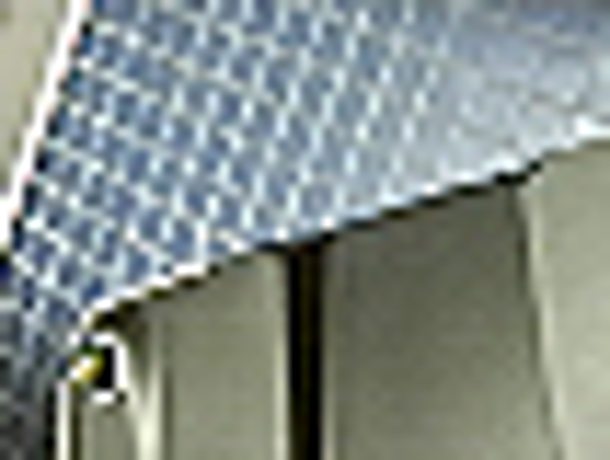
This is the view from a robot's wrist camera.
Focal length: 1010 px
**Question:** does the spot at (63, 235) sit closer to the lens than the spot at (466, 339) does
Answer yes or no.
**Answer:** No

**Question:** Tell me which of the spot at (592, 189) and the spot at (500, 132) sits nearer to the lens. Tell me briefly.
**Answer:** That's the spot at (592, 189).

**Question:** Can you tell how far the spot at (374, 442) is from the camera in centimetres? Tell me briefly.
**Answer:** I'd say 67.2 centimetres.

